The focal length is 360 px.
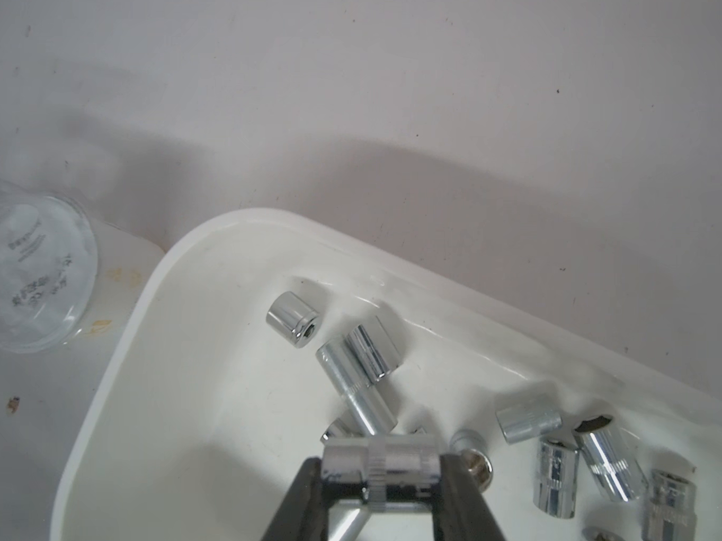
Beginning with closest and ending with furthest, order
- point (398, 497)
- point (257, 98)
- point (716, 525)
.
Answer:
point (398, 497) < point (716, 525) < point (257, 98)

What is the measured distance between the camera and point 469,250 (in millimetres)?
182

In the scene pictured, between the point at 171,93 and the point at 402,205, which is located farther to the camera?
the point at 171,93

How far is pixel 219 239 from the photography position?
0.473 ft

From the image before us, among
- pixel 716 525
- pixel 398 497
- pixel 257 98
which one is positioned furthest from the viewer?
pixel 257 98

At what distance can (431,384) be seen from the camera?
17.4cm

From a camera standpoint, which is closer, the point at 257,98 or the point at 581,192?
the point at 581,192

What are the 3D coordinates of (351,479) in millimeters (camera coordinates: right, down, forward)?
(-2, 45, 83)

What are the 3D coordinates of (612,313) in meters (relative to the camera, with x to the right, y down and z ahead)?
(0.115, 0.018, 0.168)

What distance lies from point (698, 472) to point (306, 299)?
0.596 ft

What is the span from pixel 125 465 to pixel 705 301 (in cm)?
26.1

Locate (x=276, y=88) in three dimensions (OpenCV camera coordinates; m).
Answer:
(-0.051, -0.104, 0.213)

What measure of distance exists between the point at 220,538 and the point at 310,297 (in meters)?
0.121

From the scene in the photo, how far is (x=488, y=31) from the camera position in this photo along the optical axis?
0.640 ft

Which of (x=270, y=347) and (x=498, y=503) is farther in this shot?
(x=270, y=347)

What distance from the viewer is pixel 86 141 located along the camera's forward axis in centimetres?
23.4

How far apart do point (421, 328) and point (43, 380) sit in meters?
0.231

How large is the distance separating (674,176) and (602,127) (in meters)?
0.038

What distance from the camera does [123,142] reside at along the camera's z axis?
22.7 centimetres

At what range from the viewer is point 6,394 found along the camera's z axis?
0.714 feet

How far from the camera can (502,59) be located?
19.2 cm

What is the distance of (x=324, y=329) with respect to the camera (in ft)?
0.611

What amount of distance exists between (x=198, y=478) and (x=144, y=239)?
5.12 inches
